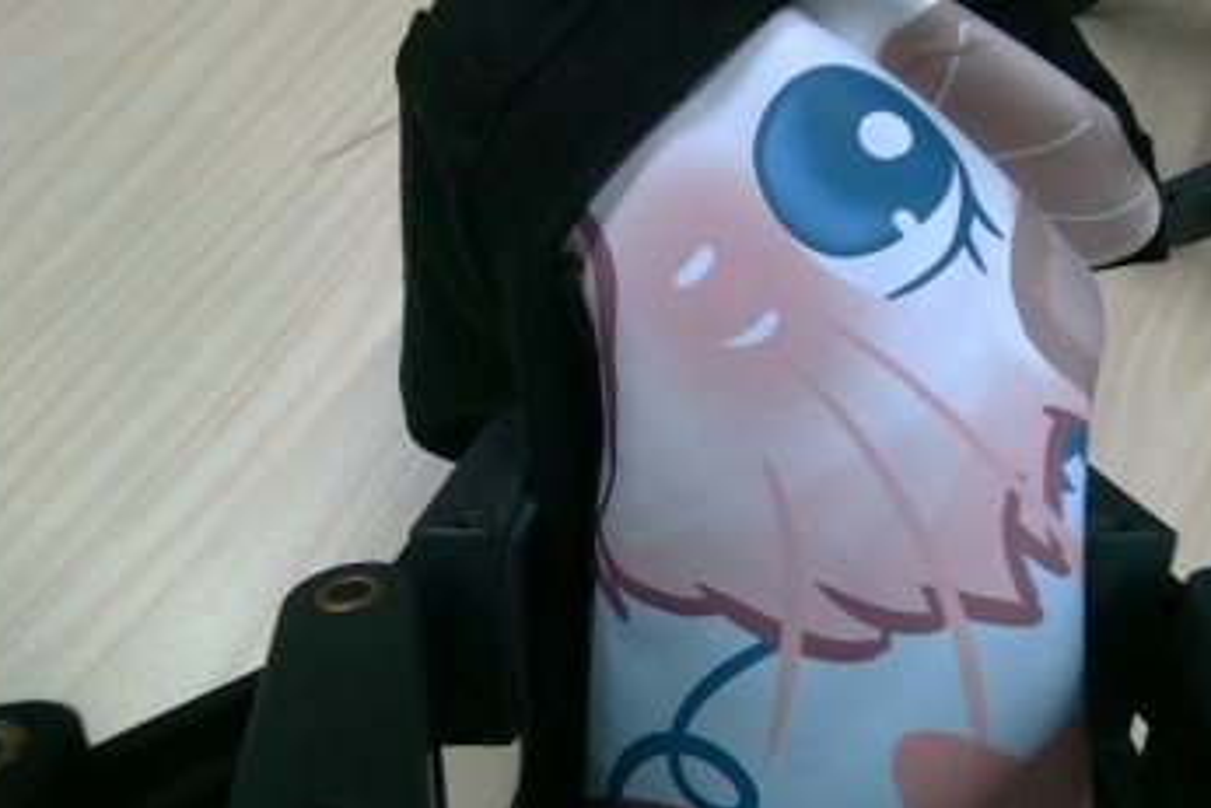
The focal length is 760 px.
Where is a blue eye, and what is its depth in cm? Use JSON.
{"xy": [859, 173], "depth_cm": 6.2}
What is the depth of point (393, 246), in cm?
20.5
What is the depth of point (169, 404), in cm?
18.5
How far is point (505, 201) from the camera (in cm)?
6.5
